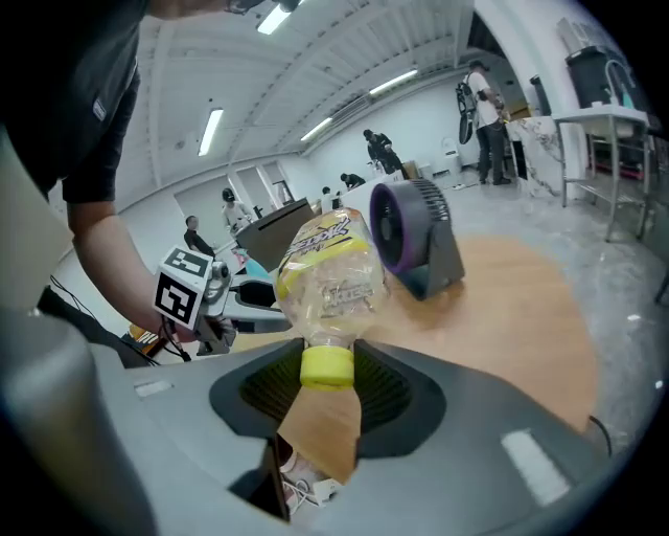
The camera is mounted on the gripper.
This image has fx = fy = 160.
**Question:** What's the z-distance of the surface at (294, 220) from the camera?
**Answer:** 155.9 cm

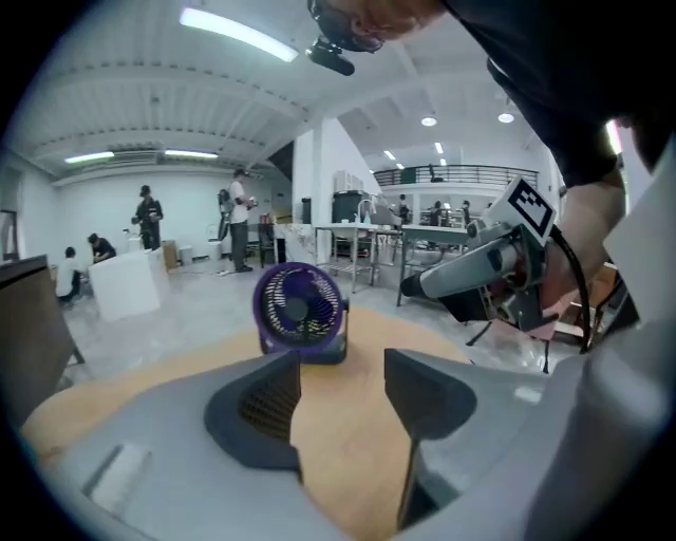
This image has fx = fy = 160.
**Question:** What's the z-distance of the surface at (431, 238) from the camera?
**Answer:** 120.5 cm

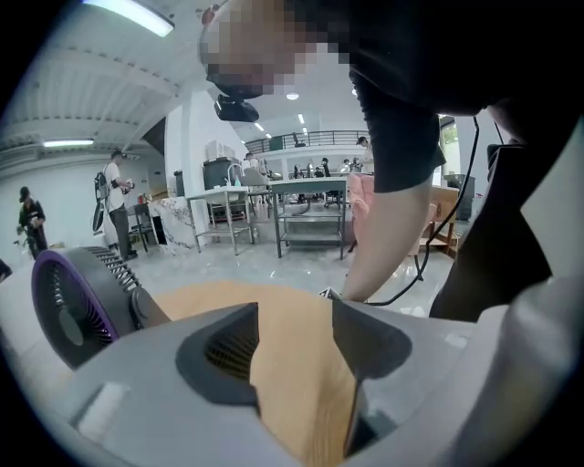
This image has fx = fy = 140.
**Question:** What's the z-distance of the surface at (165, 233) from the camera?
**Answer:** 145.5 cm

